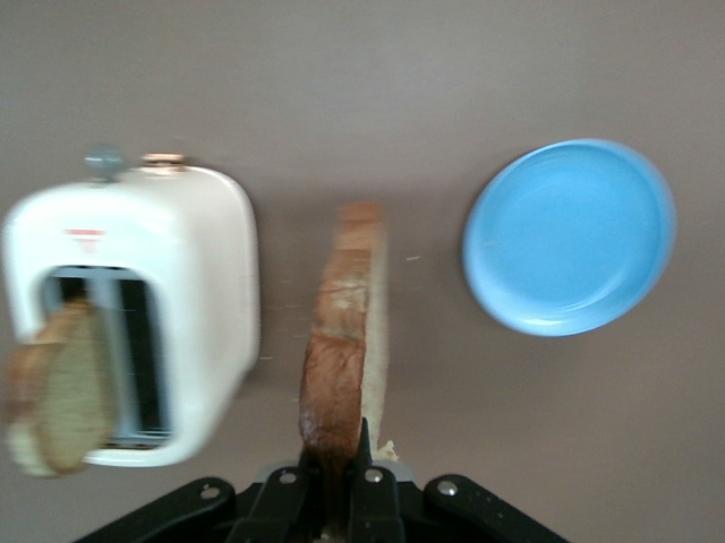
At what distance from the camera does the point at [199, 373] appear in centimetres? Reply in plain English. Relative to the camera, the point at [199, 373] sits at a depth of 32.6 centimetres.
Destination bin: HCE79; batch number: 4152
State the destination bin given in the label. The destination bin is HCE79.
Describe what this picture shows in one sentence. A black gripper holds a slice of bread above a plain greyish-brown surface, with a white toaster holding another slice on the left and a blue plate on the right.
Measure how much further back the point at [574, 380] is relative to the light brown wholemeal bread slice located at [343, 338]. Give it in centimetres. Reply in plain English. The distance from the camera to the point at [574, 380] exceeds that to the light brown wholemeal bread slice located at [343, 338] by 36.9 centimetres.
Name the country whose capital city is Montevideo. Uruguay
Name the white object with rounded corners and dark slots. A toaster
